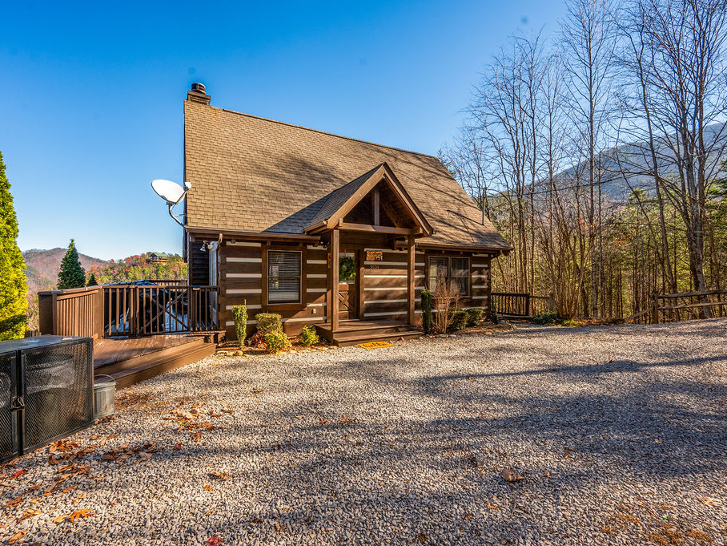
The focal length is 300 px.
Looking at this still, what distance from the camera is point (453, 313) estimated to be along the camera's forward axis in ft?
34.5

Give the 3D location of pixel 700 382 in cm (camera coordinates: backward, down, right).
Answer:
(-570, 197, 606)

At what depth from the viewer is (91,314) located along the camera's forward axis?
6017 millimetres

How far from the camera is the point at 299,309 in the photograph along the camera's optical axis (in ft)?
29.7

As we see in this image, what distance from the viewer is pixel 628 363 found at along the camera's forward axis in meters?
6.88

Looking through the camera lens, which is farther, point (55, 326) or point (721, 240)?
point (721, 240)

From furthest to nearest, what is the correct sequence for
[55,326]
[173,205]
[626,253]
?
[626,253]
[173,205]
[55,326]

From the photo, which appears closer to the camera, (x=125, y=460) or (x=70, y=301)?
(x=125, y=460)

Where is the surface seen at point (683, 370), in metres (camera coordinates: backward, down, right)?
(-6.39, 1.96, 6.45)

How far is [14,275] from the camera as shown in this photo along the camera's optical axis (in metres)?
5.31

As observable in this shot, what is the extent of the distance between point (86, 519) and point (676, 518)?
185 inches

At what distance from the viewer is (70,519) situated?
2.29 meters

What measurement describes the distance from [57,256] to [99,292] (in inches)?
1744

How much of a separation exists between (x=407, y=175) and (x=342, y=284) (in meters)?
7.34

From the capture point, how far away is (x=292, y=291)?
9112mm

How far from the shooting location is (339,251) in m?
9.85

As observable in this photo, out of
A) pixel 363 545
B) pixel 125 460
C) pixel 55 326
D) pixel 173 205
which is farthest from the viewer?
pixel 173 205

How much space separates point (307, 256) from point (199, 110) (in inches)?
289

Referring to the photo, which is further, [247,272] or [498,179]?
[498,179]

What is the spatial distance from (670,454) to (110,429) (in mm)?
6632

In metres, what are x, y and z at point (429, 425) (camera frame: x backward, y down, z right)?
(-4.02, 2.02, 0.86)

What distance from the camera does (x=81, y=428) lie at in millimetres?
3595

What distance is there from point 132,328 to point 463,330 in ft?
32.7
